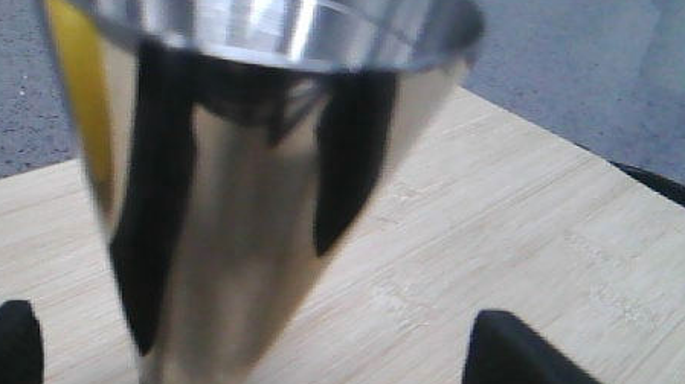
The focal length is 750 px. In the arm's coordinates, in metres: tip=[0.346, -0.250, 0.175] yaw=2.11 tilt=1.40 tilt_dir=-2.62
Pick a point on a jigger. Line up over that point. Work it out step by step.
Jigger: at (254, 63)
Spot straight below the gripper: (257, 356)
Gap right in the picture ≈ -0.011 m
Gap up in the picture ≈ -0.030 m (measured in the arm's xy plane; from this camera angle, the point appears above the landing spot)
Picture right, in the arm's axes = (cos(yaw), sin(yaw)) = (cos(2.11), sin(2.11)) = (-0.513, 0.858)
Picture up, in the arm's axes = (-sin(yaw), cos(yaw)) = (-0.858, -0.513)
Move = gap right × picture right + gap up × picture up = -0.011 × (-0.513, 0.858) + (-0.030) × (-0.858, -0.513) = (0.031, 0.006) m
Target = tip + move = (0.346, -0.250) + (0.031, 0.006) = (0.377, -0.244) m
Distance to move = √(0.031² + 0.006²) = 0.032 m
Lined up before moving (within 0.02 m)? 0.032 ≥ 0.02, so no
